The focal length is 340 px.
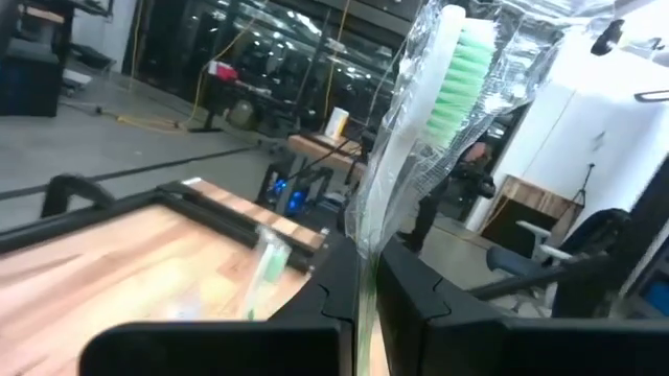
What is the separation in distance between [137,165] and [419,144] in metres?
3.030

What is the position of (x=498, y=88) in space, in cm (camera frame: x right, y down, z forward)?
(4.5, -2.9, 9.4)

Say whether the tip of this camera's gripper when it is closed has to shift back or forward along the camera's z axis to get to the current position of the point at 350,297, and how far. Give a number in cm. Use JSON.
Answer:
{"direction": "back", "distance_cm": 4.3}

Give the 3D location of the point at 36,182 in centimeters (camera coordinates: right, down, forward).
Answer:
(-174.3, -5.2, 194.2)

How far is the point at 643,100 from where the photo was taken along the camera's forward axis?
12.072 feet

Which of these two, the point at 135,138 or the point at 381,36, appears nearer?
the point at 135,138

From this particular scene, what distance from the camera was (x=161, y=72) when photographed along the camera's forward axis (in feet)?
15.544

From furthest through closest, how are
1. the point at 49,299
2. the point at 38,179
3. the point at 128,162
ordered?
1. the point at 128,162
2. the point at 38,179
3. the point at 49,299

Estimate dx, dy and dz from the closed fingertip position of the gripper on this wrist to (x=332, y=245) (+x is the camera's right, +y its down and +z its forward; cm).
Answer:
(-1.8, 8.9, 56.3)

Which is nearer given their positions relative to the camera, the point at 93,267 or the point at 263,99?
the point at 93,267

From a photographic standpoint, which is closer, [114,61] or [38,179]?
[38,179]

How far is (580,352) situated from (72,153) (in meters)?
3.109

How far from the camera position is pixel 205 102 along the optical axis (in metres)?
4.662

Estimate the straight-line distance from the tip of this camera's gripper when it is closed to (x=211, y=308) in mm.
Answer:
376

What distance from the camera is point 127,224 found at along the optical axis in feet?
1.692

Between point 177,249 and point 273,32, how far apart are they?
449.3 centimetres

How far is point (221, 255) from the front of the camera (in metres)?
0.540

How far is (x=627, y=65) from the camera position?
12.474 ft

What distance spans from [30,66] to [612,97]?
5729 millimetres

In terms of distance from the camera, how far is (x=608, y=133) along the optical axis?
399.5 centimetres

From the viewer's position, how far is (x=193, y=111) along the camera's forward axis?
4686 millimetres

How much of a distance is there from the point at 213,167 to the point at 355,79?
7.175 feet

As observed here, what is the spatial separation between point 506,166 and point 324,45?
2.866 metres

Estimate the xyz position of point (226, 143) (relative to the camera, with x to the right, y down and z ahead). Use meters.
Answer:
(-1.363, -0.588, 4.178)

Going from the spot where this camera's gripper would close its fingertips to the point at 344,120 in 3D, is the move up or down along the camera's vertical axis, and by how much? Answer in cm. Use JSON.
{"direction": "up", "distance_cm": 51.2}

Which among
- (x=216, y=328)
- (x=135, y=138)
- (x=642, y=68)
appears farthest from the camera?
(x=642, y=68)

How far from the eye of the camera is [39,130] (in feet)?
8.416
